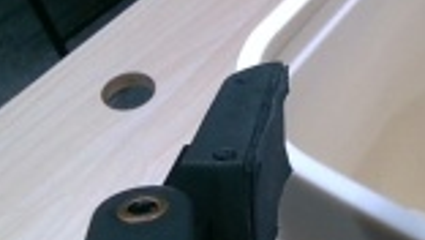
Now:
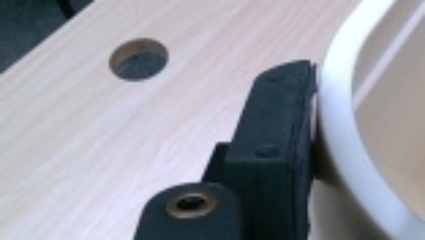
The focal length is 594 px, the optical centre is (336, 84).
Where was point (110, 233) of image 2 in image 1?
out of view
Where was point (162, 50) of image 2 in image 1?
[149, 82]
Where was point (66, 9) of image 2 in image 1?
[62, 52]
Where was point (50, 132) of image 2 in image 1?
[46, 157]
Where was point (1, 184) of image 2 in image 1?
[1, 204]
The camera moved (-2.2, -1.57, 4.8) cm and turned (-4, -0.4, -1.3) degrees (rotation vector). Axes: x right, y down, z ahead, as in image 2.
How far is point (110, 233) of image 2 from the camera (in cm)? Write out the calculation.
Match in image 1: out of view, so can't triangulate
Estimated depth ≈ 40.6 cm
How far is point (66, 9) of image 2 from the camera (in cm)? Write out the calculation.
Match in image 1: (62, 52)
Lens distortion: small
Without the rotation = (62, 52) rotated by (4, 0.4, 1.3) degrees = (67, 4)
Parallax in y = 4 - 9 = -5 px, too small to triangulate
Estimated depth ≈ 120.1 cm
